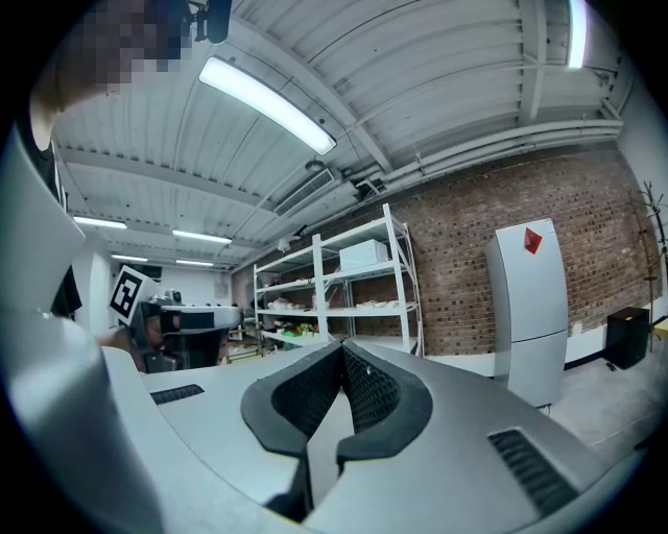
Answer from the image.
Subtracting the depth of the spot at pixel (320, 286) from that of the spot at pixel (355, 195) gives 30 centimetres.
Between the spot at pixel (287, 129) and the spot at pixel (315, 249), the one lying at greater depth is the spot at pixel (315, 249).
Of the two, the spot at pixel (474, 179) and the spot at pixel (271, 211), the farther is the spot at pixel (271, 211).
The spot at pixel (224, 235) appears at a camera distance of 347 centimetres.
From the spot at pixel (320, 286) to the spot at pixel (224, 235) it is 334 centimetres.
Taking depth into account, the spot at pixel (315, 249) and the spot at pixel (355, 195) are 99 centimetres apart.
